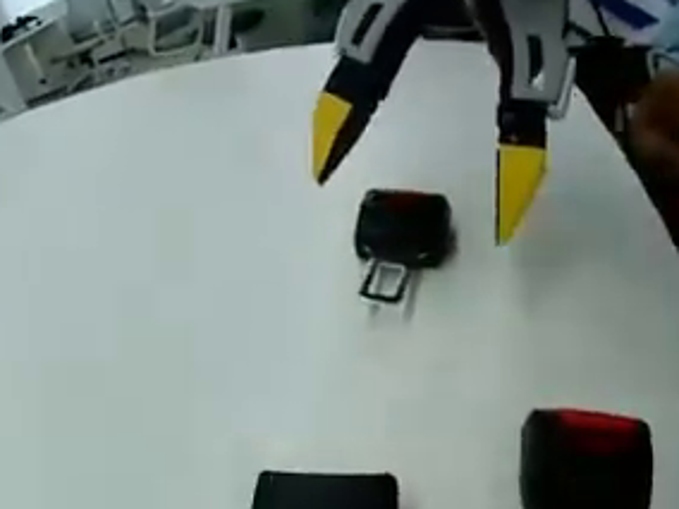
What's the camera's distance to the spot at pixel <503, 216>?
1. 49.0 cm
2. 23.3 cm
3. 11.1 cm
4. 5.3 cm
2
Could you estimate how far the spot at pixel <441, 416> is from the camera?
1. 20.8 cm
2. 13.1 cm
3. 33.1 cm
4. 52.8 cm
1
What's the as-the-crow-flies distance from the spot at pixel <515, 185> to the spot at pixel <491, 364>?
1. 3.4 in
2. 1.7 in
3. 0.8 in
1
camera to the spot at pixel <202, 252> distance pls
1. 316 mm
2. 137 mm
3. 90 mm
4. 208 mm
1
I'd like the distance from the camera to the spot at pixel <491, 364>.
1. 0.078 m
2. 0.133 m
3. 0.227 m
3
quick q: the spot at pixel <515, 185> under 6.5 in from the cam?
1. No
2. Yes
1
